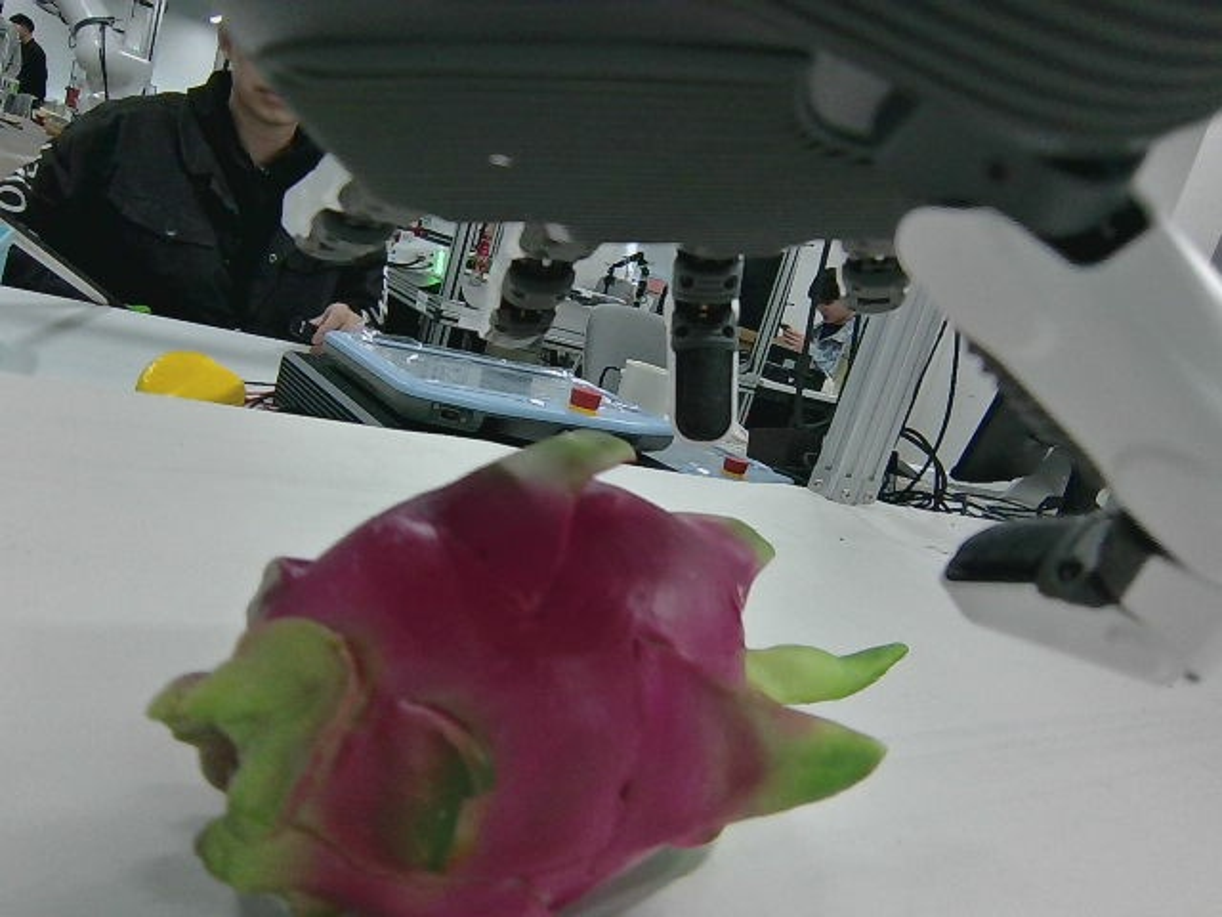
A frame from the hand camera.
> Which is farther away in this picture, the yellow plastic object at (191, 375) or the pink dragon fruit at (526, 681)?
The farther one is the yellow plastic object.
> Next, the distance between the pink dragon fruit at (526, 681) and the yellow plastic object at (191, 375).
Roughly 61.3 cm in a straight line.
